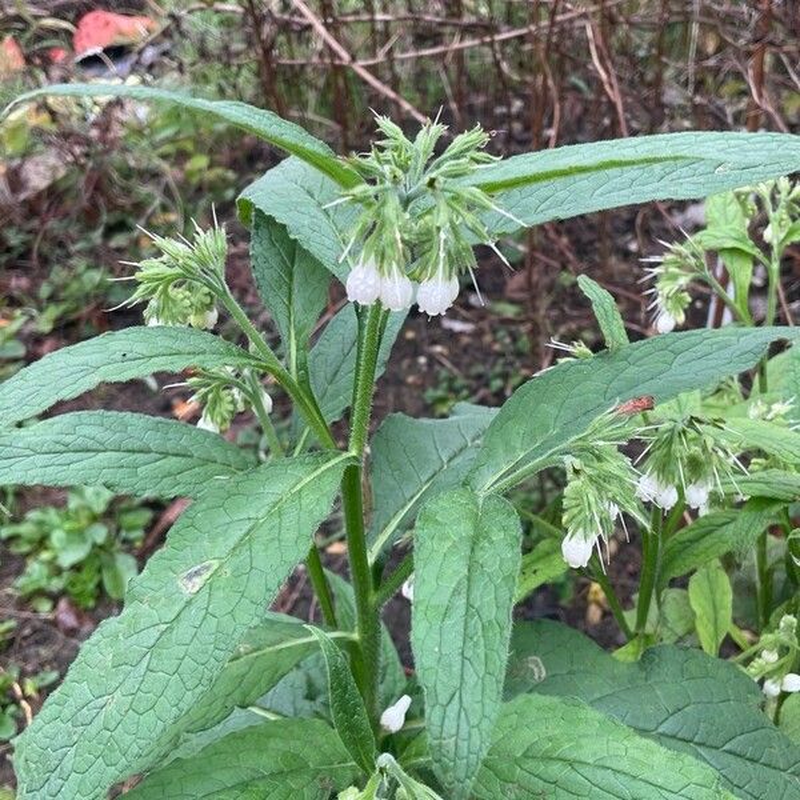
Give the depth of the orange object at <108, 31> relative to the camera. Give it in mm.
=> 1679
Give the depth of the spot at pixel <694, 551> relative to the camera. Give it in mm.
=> 744
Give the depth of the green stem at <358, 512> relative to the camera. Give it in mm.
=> 674
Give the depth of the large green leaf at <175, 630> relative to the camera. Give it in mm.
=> 566
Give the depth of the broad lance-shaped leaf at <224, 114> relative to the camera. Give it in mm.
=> 561
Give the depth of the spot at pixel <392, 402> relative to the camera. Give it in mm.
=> 1297
